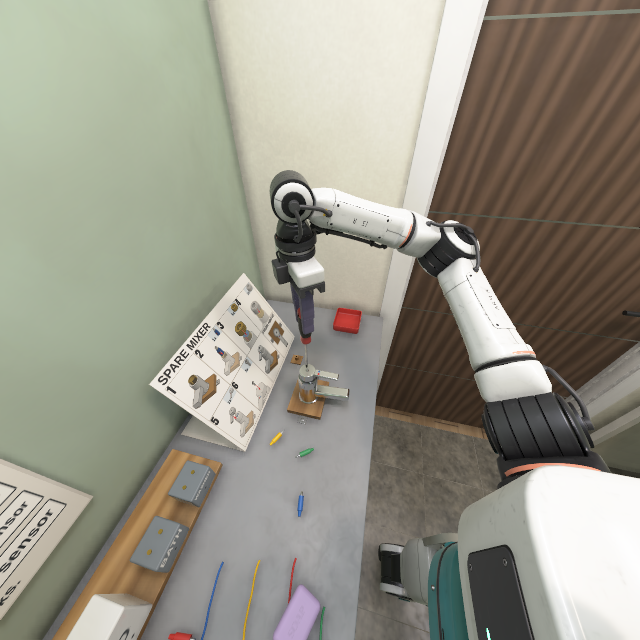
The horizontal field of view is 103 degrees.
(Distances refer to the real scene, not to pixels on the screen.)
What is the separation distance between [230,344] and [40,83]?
0.538m

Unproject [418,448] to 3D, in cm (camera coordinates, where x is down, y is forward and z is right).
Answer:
(74.9, 146.8, 57.4)

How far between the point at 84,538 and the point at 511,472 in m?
0.747

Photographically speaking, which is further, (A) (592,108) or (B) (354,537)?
(A) (592,108)

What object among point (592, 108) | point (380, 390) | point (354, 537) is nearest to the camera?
point (354, 537)

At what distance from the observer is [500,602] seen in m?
0.212

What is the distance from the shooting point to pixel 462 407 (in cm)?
145.0

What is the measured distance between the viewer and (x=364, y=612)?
1014 mm

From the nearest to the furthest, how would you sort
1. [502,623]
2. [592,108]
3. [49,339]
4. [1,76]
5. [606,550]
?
[606,550] < [502,623] < [1,76] < [49,339] < [592,108]

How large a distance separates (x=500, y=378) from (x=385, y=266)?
2.065ft

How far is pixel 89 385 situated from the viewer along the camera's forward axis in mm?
451

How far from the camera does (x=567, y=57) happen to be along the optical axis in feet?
1.778

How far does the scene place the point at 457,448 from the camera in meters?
1.467

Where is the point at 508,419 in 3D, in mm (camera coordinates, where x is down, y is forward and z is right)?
(126, 319, 239)

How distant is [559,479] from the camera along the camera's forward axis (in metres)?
0.217

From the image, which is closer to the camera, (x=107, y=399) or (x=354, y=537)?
(x=107, y=399)

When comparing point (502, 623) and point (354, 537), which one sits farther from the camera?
point (354, 537)

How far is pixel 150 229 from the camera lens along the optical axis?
1.710 ft

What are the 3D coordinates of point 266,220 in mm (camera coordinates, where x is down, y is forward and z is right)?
(-354, 896, -190)

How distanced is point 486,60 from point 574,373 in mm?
1221

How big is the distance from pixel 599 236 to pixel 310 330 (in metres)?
0.910

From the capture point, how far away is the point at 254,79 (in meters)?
0.643

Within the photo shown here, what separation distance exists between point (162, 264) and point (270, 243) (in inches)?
17.91
